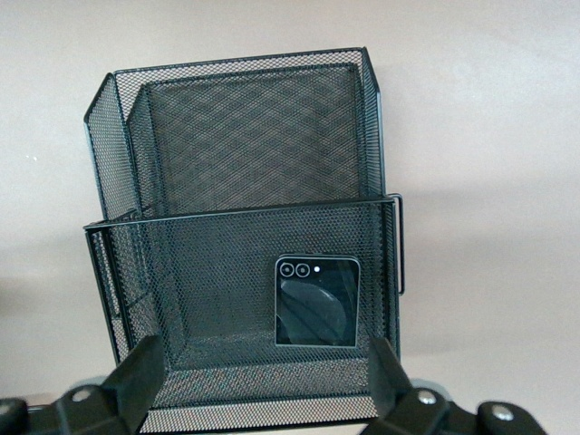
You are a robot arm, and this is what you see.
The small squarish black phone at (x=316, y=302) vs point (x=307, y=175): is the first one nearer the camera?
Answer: yes
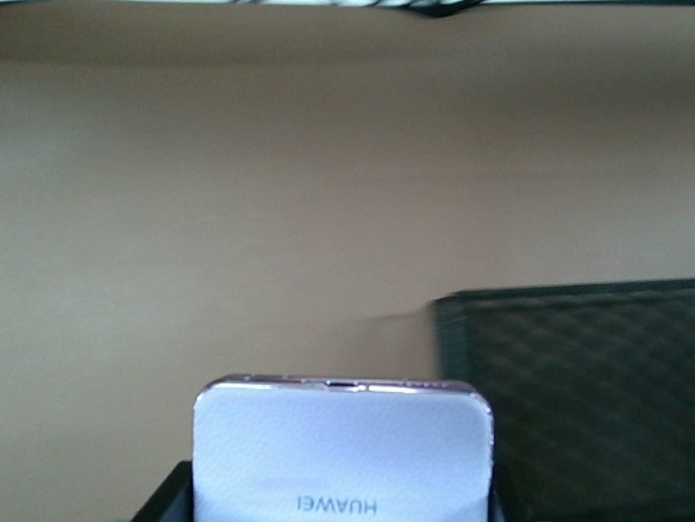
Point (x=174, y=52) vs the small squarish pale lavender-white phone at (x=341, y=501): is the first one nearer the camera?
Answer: no
